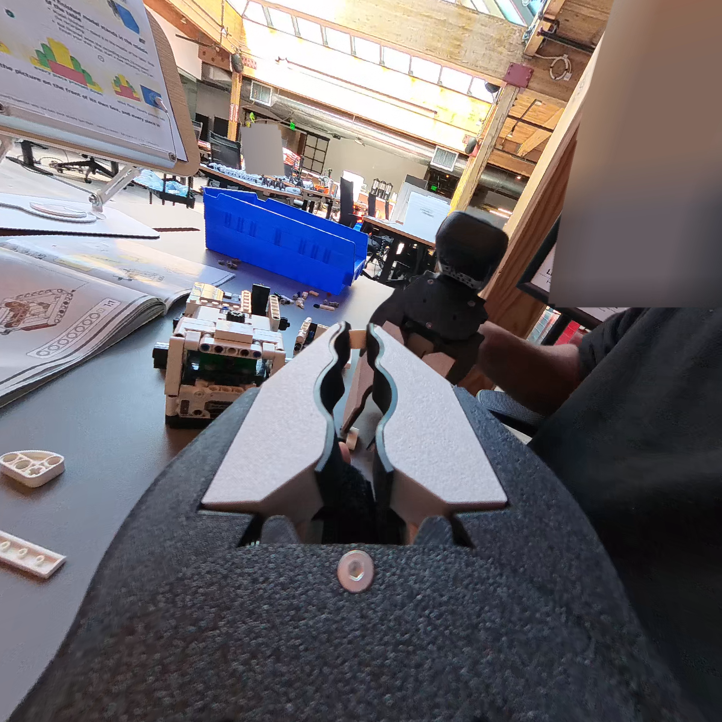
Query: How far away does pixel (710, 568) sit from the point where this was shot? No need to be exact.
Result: 7in
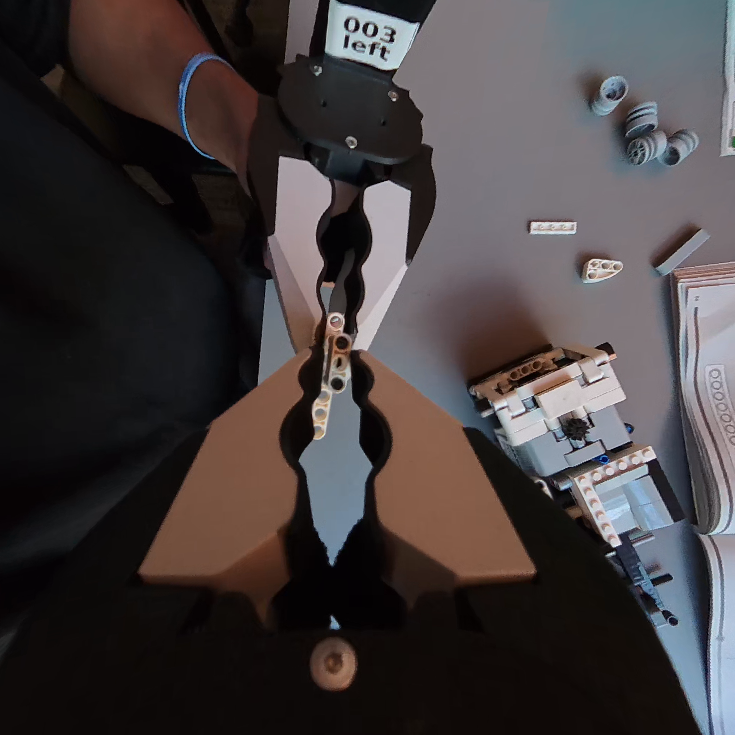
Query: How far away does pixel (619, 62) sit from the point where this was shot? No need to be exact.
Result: 12in
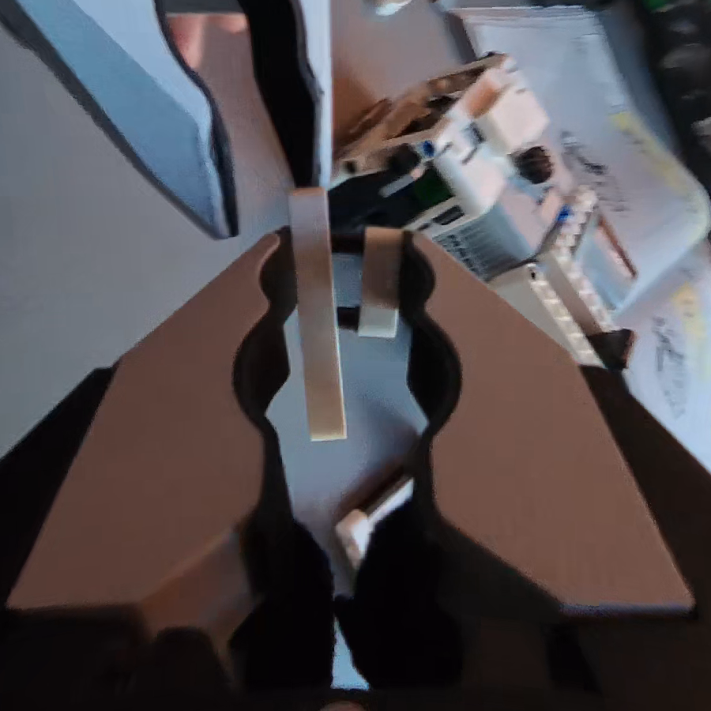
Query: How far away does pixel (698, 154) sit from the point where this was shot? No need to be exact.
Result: 20in
